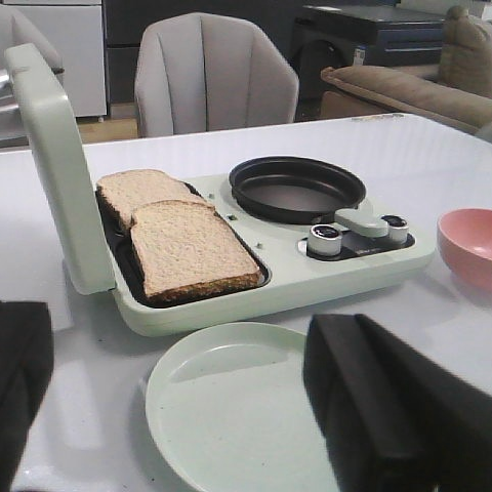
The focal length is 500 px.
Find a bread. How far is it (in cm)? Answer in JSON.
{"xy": [192, 256], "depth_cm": 47.5}
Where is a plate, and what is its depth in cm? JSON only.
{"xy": [233, 424], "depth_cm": 39.4}
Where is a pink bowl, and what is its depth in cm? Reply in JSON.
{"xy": [472, 235], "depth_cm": 60.8}
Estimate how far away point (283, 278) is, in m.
0.47
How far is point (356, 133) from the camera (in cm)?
103.3
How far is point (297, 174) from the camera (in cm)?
68.7
